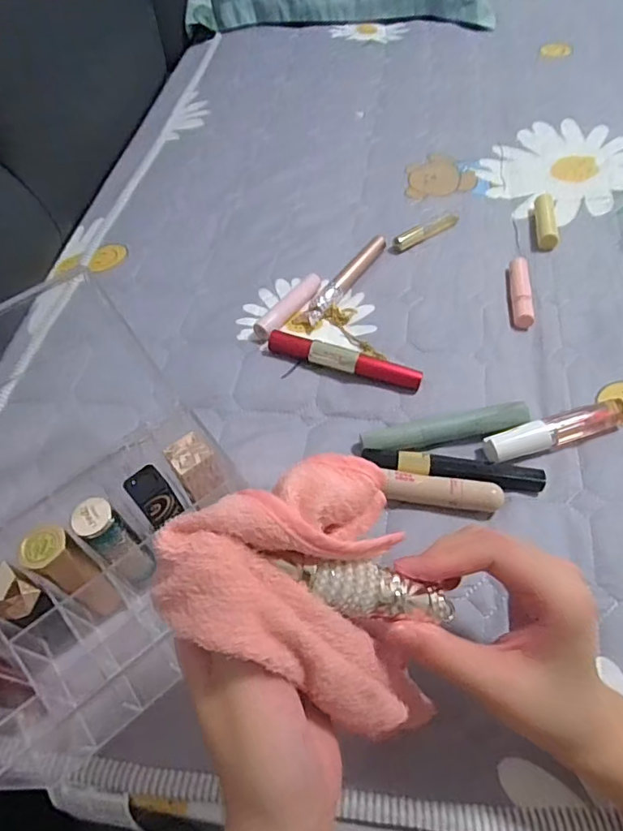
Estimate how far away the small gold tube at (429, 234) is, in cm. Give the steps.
Opposite edges: (391, 249), (457, 215)
Real size ≈ 7.4 cm
Size in pixels = √((457 − 391)² + (249 − 215)²) = 74 px
Focal length ≈ 520 px
Distance = focal length × real size ÷ size in pixels = 520 × 7.4 ÷ 74 = 52.0 cm
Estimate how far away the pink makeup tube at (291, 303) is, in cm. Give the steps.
Opposite edges: (256, 337), (319, 277)
Real size ≈ 7.8 cm
Size in pixels = √((319 − 256)² + (337 − 277)²) = 87 px
Distance = focal length × real size ÷ size in pixels = 520 × 7.8 ÷ 87 = 46.6 cm
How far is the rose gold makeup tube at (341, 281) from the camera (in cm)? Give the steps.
Opposite edges: (385, 240), (307, 319)
Real size ≈ 10.4 cm
Size in pixels = √((385 − 307)² + (319 − 240)²) = 111 px
Distance = focal length × real size ÷ size in pixels = 520 × 10.4 ÷ 111 = 48.7 cm
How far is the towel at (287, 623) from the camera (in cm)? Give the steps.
Opposite edges: (335, 453), (337, 726)
Real size ≈ 11.1 cm
Size in pixels = √((337 − 335)² + (726 − 453)²) = 273 px
Distance = focal length × real size ÷ size in pixels = 520 × 11.1 ÷ 273 = 21.1 cm
